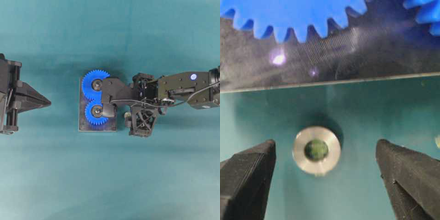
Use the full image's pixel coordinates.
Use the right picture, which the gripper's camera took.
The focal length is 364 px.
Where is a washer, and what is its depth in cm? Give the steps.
Location: (317, 150)
Endpoints: (309, 173), (323, 127)
Apparent size = sqrt((323 - 309)^2 + (173 - 127)^2) = 48 px
Actual size ≈ 2.5 cm
Depth = focal length * actual size / apparent size = 364 * 2.5 / 48 = 19.0 cm
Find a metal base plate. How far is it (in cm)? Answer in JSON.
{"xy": [350, 56], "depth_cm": 14.8}
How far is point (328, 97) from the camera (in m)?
0.177
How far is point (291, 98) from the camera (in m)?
0.177
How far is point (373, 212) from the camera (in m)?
0.193
